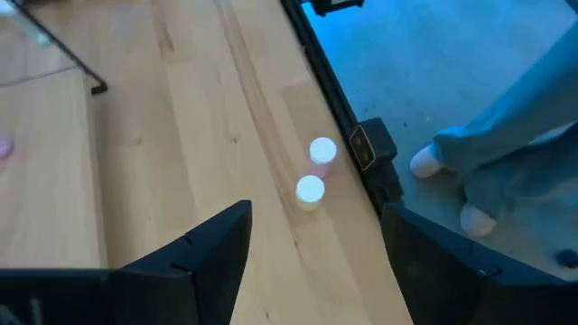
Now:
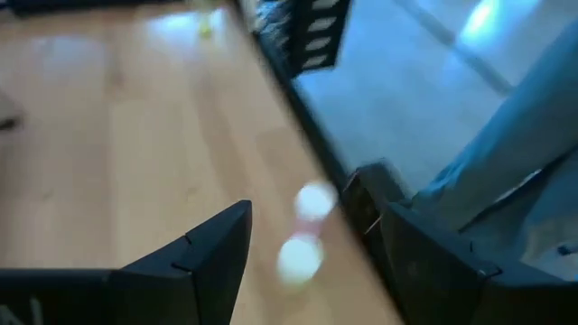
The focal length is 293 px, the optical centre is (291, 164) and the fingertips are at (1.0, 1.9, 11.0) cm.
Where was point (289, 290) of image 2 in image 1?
[305, 209]
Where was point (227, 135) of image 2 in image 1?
[258, 90]
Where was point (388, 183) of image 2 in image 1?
[384, 137]
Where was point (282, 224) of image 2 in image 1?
[301, 162]
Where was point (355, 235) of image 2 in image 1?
[356, 169]
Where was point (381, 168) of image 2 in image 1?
[379, 124]
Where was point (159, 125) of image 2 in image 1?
[205, 84]
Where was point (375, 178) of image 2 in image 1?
[371, 132]
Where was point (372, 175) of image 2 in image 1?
[370, 130]
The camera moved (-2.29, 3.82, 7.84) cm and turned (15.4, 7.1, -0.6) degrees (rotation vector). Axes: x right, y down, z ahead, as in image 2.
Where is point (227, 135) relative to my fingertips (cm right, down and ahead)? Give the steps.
Match in image 1: (258, 90)
Lens distortion: small
With the camera's turn undone = (258, 90) rotated by (-15.4, -7.1, 0.6) degrees = (222, 169)
Disparity in y = 169 - 135 = 34 px
Pixels from centre = 169 - 164 = 5 px
Depth = (focal length * move down - pixels from centre * move ahead) / disparity = (293 * 3.82 - 5 * 7.84) / 34 = (1119.26 - 39.2) / 34 = 1080.06 / 34 = 31.8 cm
Right of the camera = (x - centre x) * depth / focal length = (227 - 291) * 31.8 / 293 = -6.9 cm
Down from the camera = (y - centre y) * depth / focal length = (135 - 164) * 31.8 / 293 = -3.1 cm
Offset = (right, down, depth) - fingertips = (-6.9, -3.1, 31.8) - (1.0, 1.9, 11.0) = (-7.9, -5.0, 20.8) cm
Between the fingers? no
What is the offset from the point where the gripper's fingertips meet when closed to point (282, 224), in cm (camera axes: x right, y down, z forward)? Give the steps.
Match in image 1: (301, 162)
Lens distortion: small
With the camera's turn undone = (301, 162) rotated by (-15.4, -7.1, 0.6) degrees = (264, 243)
Disparity in y = 243 - 224 = 19 px
Pixels from centre = 243 - 164 = 79 px
Depth = (focal length * move down - pixels from centre * move ahead) / disparity = (293 * 3.82 - 79 * 7.84) / 19 = (1119.26 - 619.36) / 19 = 499.9 / 19 = 26.3 cm
Right of the camera = (x - centre x) * depth / focal length = (282 - 291) * 26.3 / 293 = -0.8 cm
Down from the camera = (y - centre y) * depth / focal length = (224 - 164) * 26.3 / 293 = 5.4 cm
Offset = (right, down, depth) - fingertips = (-0.8, 5.4, 26.3) - (1.0, 1.9, 11.0) = (-1.8, 3.5, 15.3) cm
Between the fingers? no
